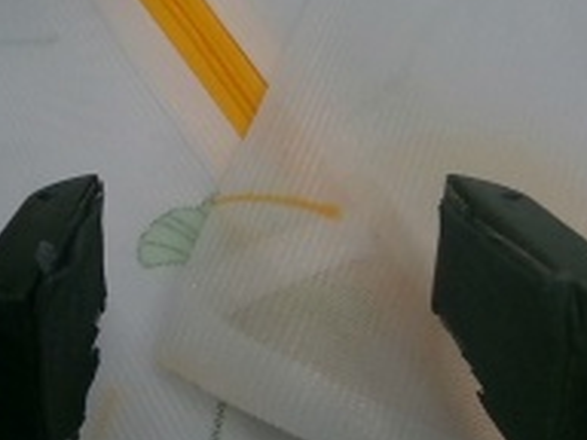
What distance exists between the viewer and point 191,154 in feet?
0.445

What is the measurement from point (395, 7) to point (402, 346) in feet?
0.243

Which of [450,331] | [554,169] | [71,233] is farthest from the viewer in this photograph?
[554,169]

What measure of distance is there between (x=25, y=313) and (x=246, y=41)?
0.308ft

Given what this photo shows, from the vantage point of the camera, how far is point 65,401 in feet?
0.247

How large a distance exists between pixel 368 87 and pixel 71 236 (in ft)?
0.263

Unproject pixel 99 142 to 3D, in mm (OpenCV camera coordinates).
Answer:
(-41, -17, 137)

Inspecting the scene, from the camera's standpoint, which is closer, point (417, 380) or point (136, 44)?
point (417, 380)

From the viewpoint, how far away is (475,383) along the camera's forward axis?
0.120 metres

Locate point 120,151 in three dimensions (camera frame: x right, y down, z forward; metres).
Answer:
(-0.036, -0.014, 0.136)

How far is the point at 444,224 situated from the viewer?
97 millimetres

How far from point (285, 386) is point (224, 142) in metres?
0.050

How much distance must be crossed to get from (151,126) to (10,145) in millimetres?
31

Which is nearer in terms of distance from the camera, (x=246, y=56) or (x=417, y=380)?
(x=417, y=380)

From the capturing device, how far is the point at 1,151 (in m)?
0.137

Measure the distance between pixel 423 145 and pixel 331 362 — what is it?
0.047 meters

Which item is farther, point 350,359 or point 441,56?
point 441,56

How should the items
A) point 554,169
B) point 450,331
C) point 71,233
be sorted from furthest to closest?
point 554,169, point 450,331, point 71,233

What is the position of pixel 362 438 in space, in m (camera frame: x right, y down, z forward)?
(0.011, 0.037, 0.117)

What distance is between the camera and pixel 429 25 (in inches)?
5.75

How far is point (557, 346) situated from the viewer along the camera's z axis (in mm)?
75

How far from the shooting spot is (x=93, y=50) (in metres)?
0.144

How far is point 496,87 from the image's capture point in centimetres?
14.0
